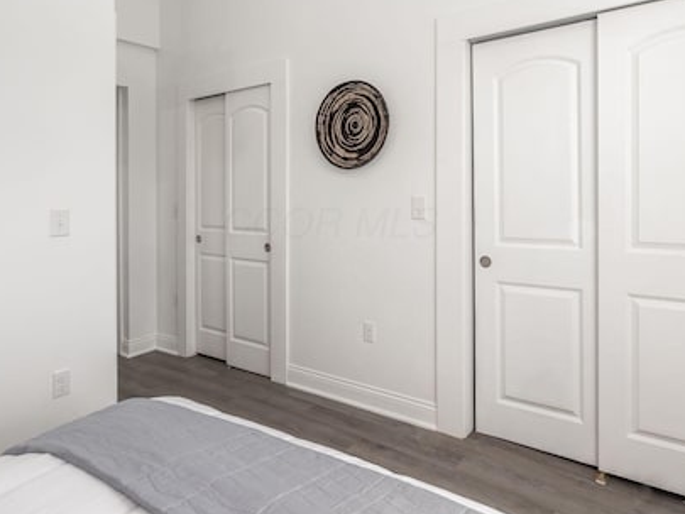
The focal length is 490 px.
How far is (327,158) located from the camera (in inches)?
110

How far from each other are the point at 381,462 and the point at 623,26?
208 cm

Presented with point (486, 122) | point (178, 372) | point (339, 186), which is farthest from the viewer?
point (178, 372)

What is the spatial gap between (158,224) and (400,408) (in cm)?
233

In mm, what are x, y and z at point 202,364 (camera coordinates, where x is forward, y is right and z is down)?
(3529, -996, 745)

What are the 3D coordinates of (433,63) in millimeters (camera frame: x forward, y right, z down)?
(2385, 448, -961)

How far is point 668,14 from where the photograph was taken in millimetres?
1851

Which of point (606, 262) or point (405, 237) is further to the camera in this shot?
point (405, 237)

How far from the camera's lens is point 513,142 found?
228 centimetres

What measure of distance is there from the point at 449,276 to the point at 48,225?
5.92 ft

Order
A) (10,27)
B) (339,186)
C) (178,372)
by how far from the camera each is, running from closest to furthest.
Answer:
(10,27) < (339,186) < (178,372)

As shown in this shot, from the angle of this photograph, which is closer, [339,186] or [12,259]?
[12,259]

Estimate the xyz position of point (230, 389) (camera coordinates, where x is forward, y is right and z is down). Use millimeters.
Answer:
(3065, -685, 798)

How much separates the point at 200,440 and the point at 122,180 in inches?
115

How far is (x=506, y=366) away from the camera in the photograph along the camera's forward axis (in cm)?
242

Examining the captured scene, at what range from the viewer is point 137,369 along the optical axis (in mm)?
3395

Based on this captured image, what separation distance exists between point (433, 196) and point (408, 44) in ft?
2.59

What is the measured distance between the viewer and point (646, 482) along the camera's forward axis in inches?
81.8

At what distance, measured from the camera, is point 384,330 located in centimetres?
271

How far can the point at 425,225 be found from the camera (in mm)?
2503

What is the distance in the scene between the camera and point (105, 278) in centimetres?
224

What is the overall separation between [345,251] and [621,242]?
136cm

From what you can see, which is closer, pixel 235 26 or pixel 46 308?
pixel 46 308
